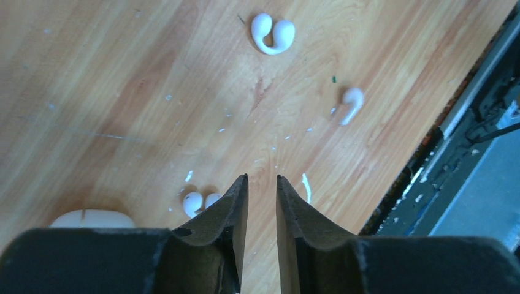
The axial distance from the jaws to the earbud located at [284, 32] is 0.079m.
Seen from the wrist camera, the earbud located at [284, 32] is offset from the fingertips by 0.013m right.
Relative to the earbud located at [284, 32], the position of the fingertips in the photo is lower.
